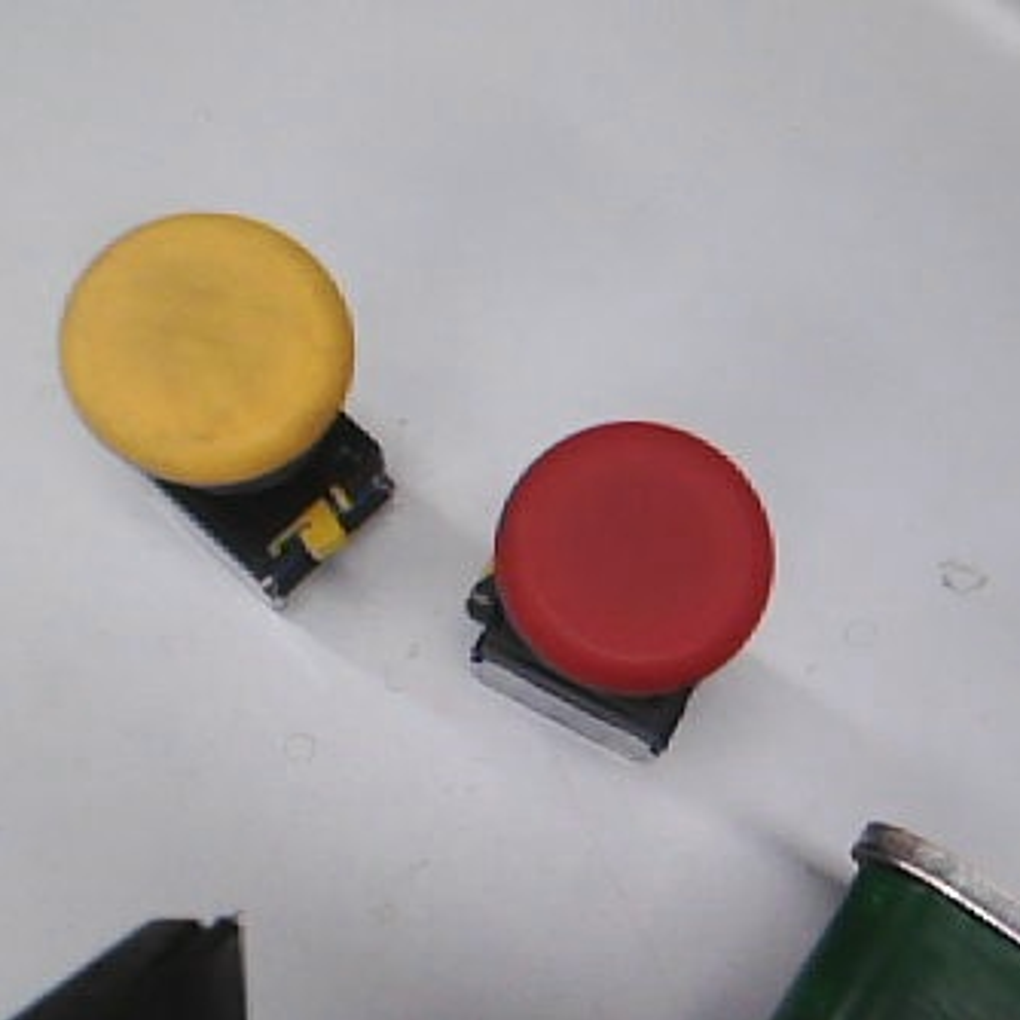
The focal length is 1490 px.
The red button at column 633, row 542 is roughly 4 cm across.
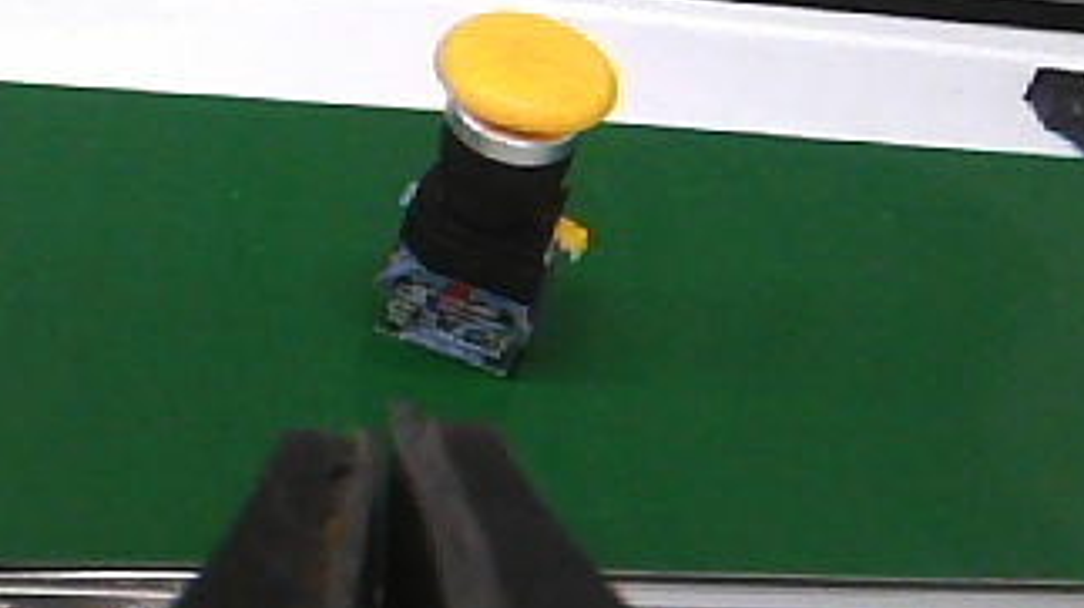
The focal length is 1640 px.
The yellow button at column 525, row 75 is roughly 4 cm across.
